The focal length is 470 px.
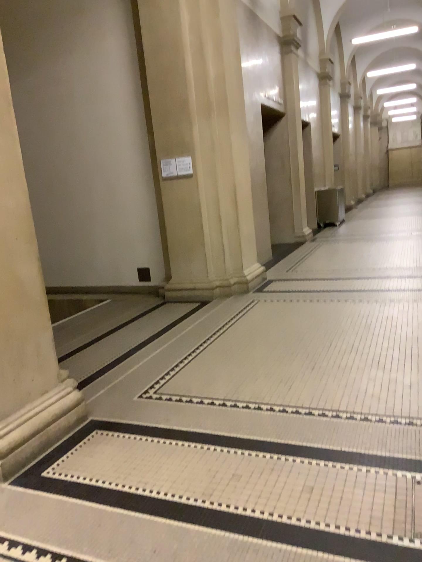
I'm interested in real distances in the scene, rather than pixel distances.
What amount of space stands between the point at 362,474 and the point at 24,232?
223 centimetres

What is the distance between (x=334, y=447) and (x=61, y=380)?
1735 millimetres

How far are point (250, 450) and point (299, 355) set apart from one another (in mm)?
1374

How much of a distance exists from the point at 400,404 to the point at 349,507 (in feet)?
3.27

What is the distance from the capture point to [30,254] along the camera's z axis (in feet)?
9.14

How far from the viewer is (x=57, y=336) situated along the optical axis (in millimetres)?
4855

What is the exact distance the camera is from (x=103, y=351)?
435cm

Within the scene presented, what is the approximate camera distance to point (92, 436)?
2859mm

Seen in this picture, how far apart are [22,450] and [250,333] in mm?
2354

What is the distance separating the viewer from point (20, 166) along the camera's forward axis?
2734 mm

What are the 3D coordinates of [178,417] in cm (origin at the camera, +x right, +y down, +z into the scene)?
(-20, 90, 297)

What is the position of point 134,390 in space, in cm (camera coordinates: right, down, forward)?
(-56, 85, 342)

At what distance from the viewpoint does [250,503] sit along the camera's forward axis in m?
2.10

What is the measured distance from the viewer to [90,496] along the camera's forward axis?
226 cm

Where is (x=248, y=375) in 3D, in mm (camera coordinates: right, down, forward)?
(285, 749, 3479)

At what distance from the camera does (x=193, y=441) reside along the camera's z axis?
2.68 meters

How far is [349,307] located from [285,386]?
79.0 inches

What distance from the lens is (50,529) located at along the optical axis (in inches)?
80.7
